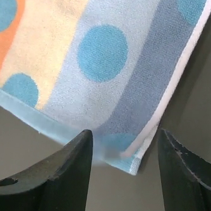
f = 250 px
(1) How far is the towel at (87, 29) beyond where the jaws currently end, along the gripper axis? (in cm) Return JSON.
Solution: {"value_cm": 9.9}
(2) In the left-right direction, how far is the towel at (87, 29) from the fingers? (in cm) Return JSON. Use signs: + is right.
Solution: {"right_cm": -3.3}
